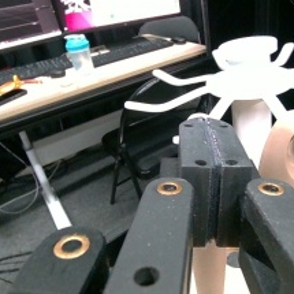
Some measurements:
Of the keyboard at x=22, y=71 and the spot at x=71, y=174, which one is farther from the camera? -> the spot at x=71, y=174
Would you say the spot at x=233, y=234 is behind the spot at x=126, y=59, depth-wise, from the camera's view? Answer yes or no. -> no
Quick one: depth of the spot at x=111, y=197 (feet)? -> 5.3ft
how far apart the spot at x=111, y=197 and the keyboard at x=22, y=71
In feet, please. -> 2.4ft
